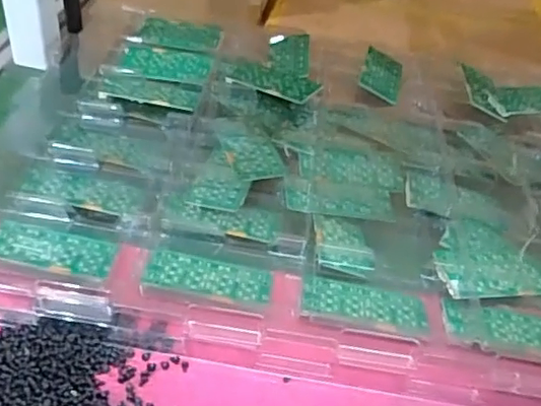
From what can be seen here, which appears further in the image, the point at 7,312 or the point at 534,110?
the point at 534,110

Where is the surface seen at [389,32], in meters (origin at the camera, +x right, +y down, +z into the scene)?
(0.213, -0.304, 1.071)

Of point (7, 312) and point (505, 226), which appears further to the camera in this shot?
point (505, 226)

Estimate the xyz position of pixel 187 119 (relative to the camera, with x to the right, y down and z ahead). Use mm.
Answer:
(-79, -80, 567)

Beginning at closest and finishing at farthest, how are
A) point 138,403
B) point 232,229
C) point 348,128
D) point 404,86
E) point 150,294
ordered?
point 138,403
point 150,294
point 232,229
point 348,128
point 404,86

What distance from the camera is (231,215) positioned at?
1.613ft

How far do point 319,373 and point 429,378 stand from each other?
7.3 cm

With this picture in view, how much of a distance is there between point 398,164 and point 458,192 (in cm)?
6.0

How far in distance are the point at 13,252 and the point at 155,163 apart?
14.8cm

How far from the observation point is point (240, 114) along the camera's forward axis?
595 mm

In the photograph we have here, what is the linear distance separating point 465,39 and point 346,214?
77.1cm

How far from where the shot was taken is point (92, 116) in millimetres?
560

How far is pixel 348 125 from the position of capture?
1.977 feet

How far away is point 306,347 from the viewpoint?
1.297 ft

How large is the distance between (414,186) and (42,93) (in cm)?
36.3

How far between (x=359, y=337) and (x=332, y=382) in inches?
1.46

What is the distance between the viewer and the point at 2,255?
422mm

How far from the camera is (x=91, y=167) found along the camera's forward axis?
0.514 m

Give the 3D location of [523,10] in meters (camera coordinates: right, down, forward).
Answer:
(0.510, -0.388, 1.211)

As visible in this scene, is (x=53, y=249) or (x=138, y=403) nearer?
(x=138, y=403)

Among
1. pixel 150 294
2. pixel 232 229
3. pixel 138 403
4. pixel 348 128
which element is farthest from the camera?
pixel 348 128

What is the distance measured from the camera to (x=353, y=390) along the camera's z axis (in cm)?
39.0

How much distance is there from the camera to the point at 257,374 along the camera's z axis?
15.57 inches
